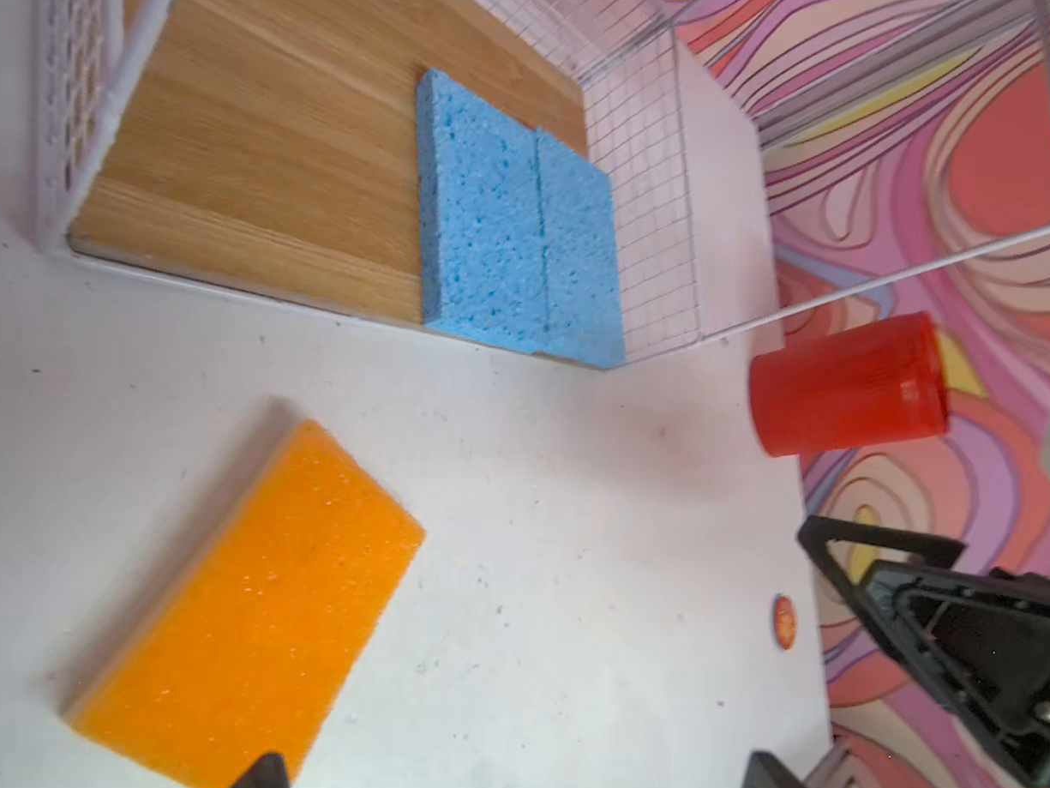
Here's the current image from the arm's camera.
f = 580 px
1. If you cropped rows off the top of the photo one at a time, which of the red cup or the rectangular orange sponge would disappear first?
The red cup.
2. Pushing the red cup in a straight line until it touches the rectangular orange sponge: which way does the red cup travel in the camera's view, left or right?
Left.
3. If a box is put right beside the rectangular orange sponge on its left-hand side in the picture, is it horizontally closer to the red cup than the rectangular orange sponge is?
No.
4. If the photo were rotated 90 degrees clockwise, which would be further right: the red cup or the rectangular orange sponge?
The red cup.
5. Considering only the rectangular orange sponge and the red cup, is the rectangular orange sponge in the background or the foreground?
The foreground.
